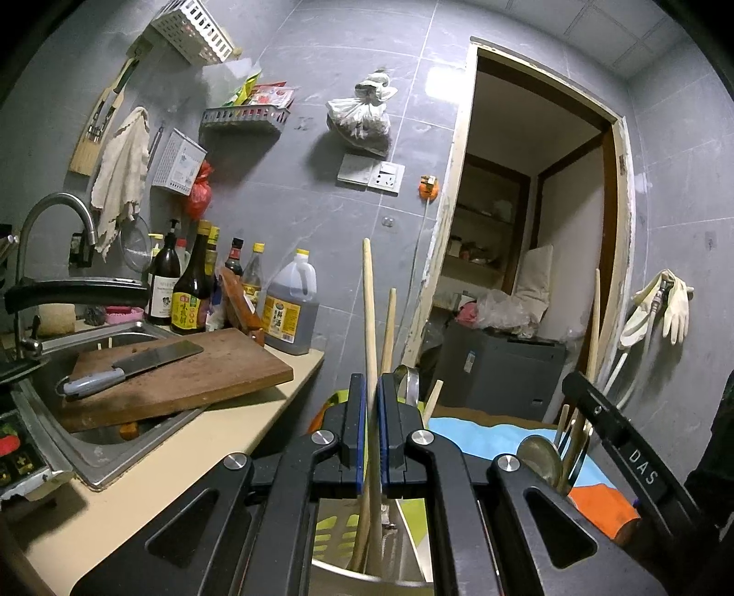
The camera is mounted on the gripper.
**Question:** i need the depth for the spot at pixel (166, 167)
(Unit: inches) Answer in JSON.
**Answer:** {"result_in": 20.0}

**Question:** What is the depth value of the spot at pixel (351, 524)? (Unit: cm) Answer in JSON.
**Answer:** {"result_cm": 13.6}

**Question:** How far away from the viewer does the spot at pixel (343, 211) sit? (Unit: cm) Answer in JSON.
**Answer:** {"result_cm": 71.8}

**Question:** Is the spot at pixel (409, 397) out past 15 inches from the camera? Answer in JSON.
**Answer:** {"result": false}

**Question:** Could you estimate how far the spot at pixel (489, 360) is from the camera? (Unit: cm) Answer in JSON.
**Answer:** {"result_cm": 109.9}

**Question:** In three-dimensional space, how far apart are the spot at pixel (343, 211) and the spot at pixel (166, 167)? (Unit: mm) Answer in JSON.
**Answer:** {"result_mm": 505}

